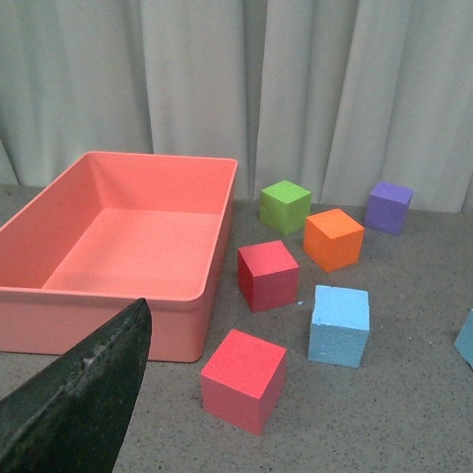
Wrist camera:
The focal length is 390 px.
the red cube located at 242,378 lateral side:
left
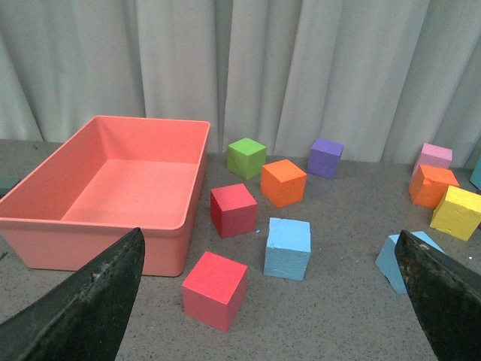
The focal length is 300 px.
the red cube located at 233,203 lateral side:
left
